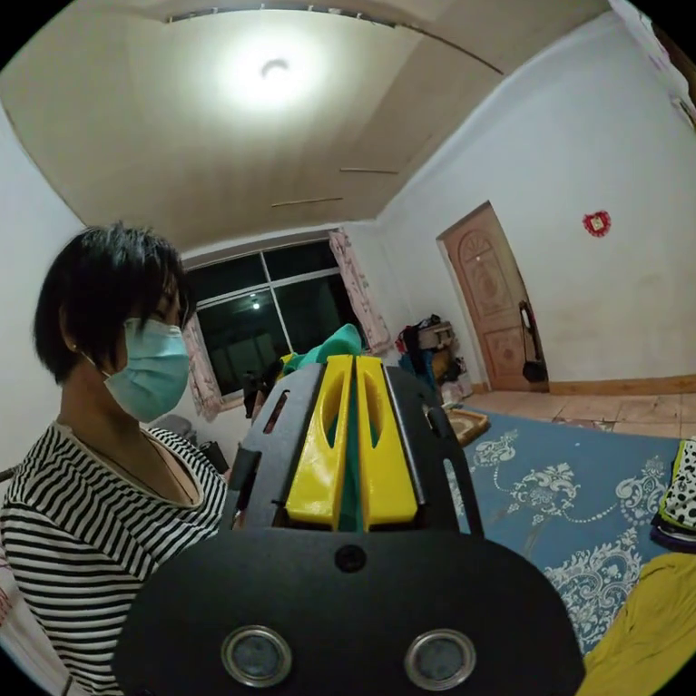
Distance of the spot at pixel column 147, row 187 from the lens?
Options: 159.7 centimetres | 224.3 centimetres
159.7 centimetres

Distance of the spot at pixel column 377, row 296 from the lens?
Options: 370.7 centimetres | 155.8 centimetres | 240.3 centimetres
370.7 centimetres

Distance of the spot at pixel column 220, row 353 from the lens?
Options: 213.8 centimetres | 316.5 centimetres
316.5 centimetres

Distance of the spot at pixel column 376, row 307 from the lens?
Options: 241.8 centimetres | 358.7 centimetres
358.7 centimetres

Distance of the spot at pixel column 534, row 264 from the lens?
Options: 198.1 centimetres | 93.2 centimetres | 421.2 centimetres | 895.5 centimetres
198.1 centimetres

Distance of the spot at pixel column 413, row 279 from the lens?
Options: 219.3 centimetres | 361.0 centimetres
361.0 centimetres

